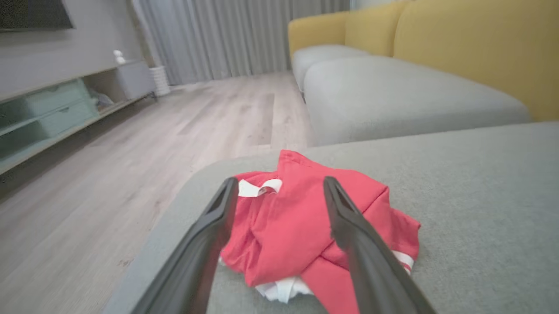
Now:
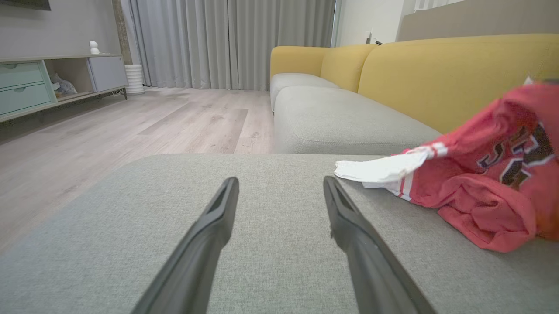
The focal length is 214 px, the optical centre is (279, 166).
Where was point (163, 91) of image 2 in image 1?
[188, 88]
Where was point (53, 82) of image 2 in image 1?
[92, 97]
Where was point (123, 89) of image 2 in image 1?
[152, 92]
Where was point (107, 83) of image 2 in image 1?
[137, 89]
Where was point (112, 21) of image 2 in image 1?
[129, 27]
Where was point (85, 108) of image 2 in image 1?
[123, 117]
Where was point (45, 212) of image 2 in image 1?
[116, 221]
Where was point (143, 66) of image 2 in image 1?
[165, 66]
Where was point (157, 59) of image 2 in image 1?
[177, 57]
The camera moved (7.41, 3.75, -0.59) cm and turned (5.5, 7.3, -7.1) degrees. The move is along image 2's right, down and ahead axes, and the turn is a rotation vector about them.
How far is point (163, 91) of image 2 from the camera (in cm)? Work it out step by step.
Same point in image 1: (188, 88)
Lens distortion: small
Corrected for the turn = (188, 88) rotated by (-5.5, -7.3, 7.1) degrees = (167, 94)
Shift in x = 167 - 163 = 4 px, too small to triangulate
Estimated depth ~ 295.2 cm
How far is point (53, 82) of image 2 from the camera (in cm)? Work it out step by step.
Same point in image 1: (92, 97)
Lens distortion: too large to triangulate
Estimated depth ~ 171.7 cm
